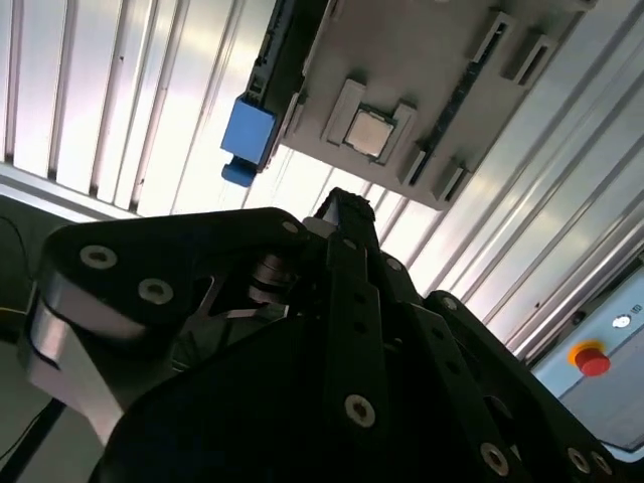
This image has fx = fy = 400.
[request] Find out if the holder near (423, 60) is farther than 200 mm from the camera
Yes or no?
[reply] yes
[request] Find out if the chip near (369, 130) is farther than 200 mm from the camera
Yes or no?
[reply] yes
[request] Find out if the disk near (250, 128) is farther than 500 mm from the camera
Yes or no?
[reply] no
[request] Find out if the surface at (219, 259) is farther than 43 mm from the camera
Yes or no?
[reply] yes
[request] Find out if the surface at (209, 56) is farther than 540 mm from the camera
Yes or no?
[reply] no
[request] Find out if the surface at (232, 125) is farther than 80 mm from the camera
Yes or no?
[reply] yes
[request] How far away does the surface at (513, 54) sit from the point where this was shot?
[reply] approximately 309 mm
